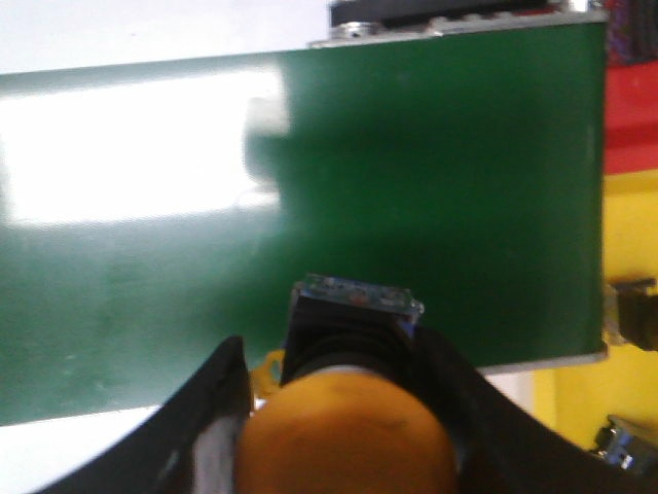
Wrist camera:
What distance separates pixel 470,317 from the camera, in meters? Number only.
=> 0.228
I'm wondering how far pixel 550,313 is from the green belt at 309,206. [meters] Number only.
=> 0.119
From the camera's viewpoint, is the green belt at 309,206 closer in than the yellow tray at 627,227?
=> Yes.
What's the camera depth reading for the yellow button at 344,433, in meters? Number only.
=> 0.077
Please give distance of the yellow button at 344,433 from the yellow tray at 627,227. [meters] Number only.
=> 0.283
